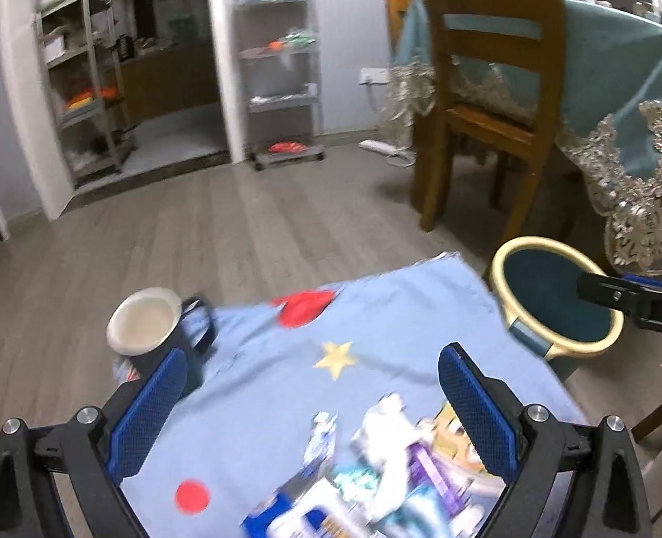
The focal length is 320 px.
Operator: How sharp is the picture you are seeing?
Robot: Somewhat soft and blurry
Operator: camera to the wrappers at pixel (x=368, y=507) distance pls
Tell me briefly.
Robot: Around 19 cm.
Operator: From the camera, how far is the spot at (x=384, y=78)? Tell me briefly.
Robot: About 150 cm.
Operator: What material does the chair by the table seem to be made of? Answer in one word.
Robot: Wood
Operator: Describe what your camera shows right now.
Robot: Two gripper fingers with blue pads reach over a light blue cloth holding a dark mug and a pile of wrappers, with a bin, a wooden chair and a table with a lace-edged cloth beyond.
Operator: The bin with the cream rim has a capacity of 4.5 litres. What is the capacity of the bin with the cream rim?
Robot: 4.5 litres
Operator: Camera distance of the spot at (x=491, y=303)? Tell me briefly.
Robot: 42 cm, roughly.
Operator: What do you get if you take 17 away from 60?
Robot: Taking 17 away from 60 leaves 43.
